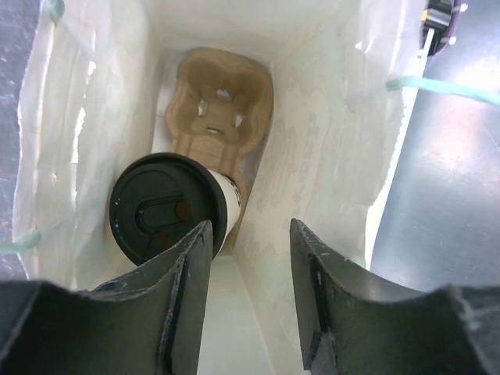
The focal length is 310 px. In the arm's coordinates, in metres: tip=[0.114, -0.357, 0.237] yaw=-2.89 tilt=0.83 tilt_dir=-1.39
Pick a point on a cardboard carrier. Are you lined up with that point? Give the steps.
Cardboard carrier: at (224, 101)
Going straight down, the gripper lands at: (240, 197)
Offset right in the picture ≈ -0.016 m
Offset up in the picture ≈ 0.107 m
Picture right, in the arm's axes = (cos(yaw), sin(yaw)) = (cos(-2.89), sin(-2.89)) = (-0.969, -0.249)
Picture up, in the arm's axes = (-sin(yaw), cos(yaw)) = (0.249, -0.969)
Move = offset right · picture right + offset up · picture up = -0.016 · (-0.969, -0.249) + 0.107 · (0.249, -0.969) = (0.042, -0.100) m
Goal = tip + move = (0.114, -0.357) + (0.042, -0.100) = (0.156, -0.457) m
Distance to move = √(0.042² + (-0.100)²) = 0.108 m
Lined up (within 0.02 m)? 0.108 ≥ 0.02, so no
